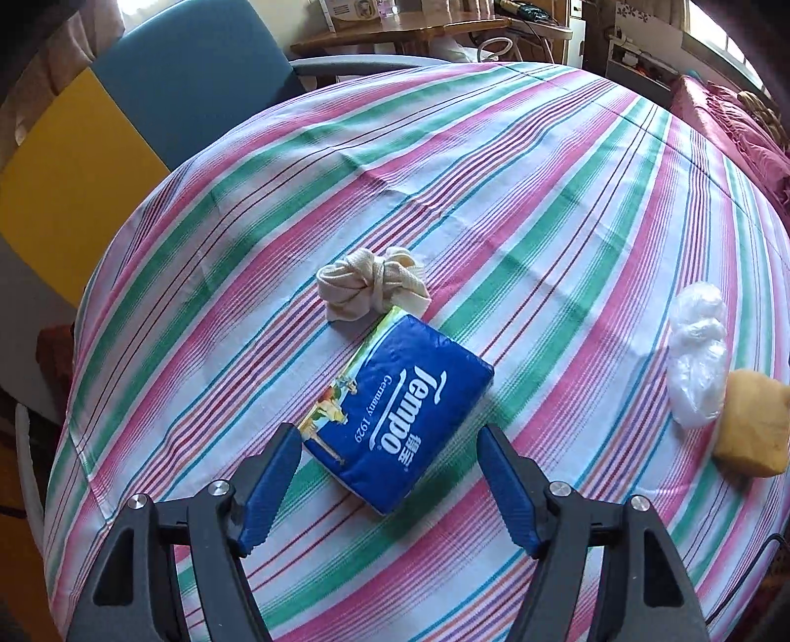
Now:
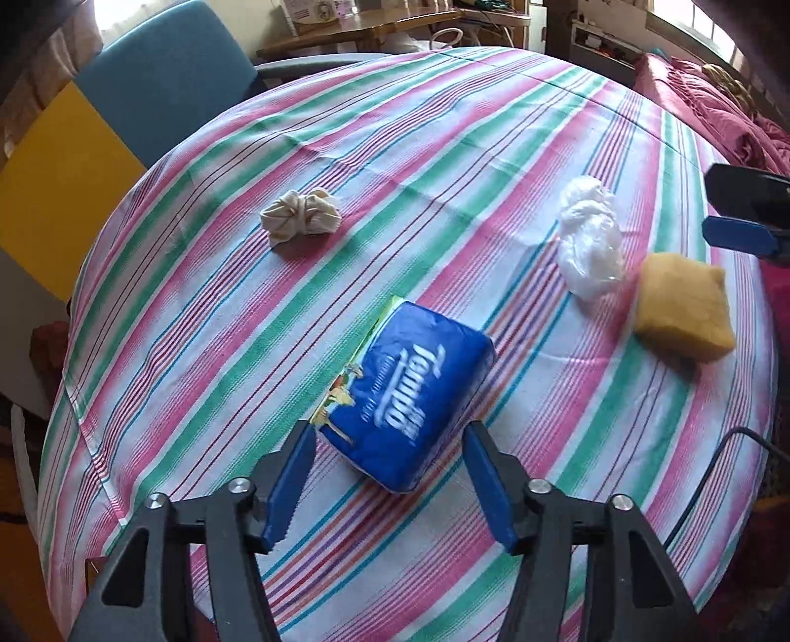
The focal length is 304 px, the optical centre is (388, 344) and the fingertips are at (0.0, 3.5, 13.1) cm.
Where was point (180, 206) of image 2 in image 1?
[203, 238]
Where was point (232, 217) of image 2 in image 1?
[273, 263]
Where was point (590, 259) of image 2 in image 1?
[704, 394]
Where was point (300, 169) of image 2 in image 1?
[362, 203]
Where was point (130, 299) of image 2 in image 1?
[141, 350]
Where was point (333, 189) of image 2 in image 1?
[410, 240]
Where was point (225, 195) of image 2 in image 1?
[263, 230]
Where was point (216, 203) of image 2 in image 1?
[251, 240]
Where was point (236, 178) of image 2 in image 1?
[277, 207]
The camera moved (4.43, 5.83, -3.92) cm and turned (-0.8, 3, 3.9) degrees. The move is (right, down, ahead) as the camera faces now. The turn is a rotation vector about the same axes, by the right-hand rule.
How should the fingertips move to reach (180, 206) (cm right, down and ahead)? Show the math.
Match in image 1: (203, 238)
Lens distortion: too large to triangulate
Depth by eye ≈ 20.9 cm
Right of the camera ≈ -19.0 cm
Down from the camera ≈ -12.6 cm
Offset = (right, down, depth) - fingertips = (-19.0, -12.6, 20.9) - (0.0, 3.5, 13.1) = (-19.0, -16.1, 7.8) cm
Would closing now pinch that exact spot? no
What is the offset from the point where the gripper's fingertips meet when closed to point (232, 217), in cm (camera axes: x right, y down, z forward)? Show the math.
Match in image 1: (273, 263)
Lens distortion: too large to triangulate
Depth by eye ≈ 21.8 cm
Right of the camera ≈ -13.2 cm
Down from the camera ≈ -10.8 cm
Offset = (right, down, depth) - fingertips = (-13.2, -10.8, 21.8) - (0.0, 3.5, 13.1) = (-13.2, -14.3, 8.7) cm
Would closing now pinch that exact spot? no
